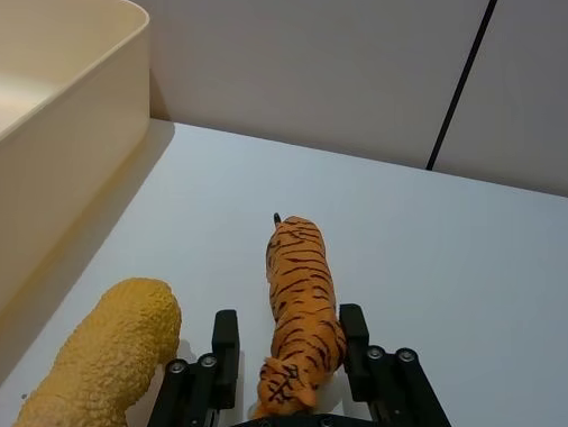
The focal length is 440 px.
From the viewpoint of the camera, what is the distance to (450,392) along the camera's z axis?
0.625ft

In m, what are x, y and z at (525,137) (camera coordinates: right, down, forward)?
(0.167, -0.052, 0.308)

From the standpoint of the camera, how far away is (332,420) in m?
0.113

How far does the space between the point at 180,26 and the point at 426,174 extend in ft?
0.650

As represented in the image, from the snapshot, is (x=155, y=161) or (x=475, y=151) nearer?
(x=155, y=161)

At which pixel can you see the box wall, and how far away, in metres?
(34, 175), 0.180 metres

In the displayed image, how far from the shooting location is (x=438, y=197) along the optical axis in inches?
11.55

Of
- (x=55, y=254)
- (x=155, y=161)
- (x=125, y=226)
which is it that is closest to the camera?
(x=55, y=254)

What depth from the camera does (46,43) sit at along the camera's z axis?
32.1cm

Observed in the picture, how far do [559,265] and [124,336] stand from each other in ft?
0.804

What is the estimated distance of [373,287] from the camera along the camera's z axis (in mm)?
233

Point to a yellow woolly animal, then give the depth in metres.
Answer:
(106,382), 0.124 metres

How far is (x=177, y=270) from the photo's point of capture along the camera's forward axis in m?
0.226

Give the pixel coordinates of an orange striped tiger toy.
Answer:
[299, 287]

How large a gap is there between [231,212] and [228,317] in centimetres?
10.3

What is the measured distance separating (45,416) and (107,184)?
17.0 cm

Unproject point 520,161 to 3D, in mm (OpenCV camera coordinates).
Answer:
(169, -37, 319)

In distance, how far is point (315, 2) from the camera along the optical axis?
281 millimetres

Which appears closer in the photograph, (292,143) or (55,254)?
(55,254)

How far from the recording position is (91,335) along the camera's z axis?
0.442 feet
